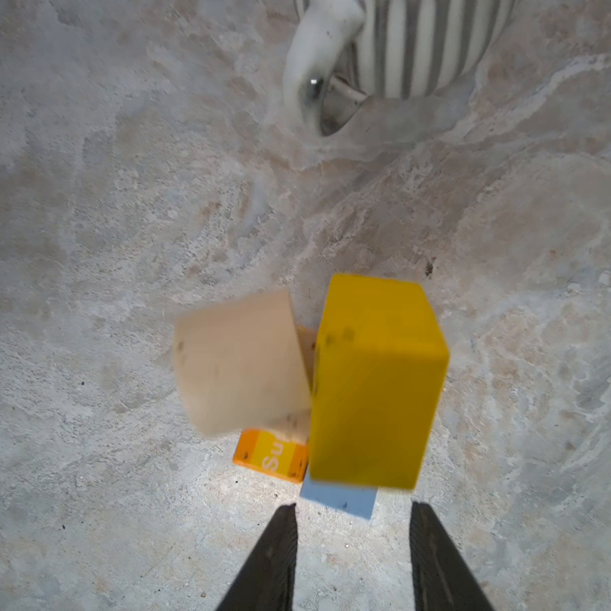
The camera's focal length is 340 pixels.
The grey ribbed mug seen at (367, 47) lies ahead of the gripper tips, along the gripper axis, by 3.8 in.
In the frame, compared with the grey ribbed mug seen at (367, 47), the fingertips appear lower.
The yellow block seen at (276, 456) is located 3.3 in from the end effector's fingertips.
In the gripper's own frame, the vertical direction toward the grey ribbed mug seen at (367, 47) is up.
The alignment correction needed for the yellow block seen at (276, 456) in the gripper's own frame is 1.4 in left and 1.6 in down.
